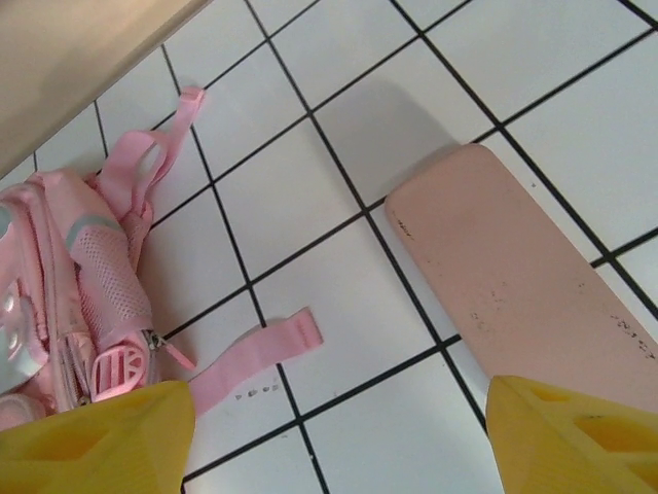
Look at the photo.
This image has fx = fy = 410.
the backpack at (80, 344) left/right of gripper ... Left.
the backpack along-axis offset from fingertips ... 151 millimetres.
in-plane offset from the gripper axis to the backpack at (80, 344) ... 174 millimetres to the left; 109 millimetres down.
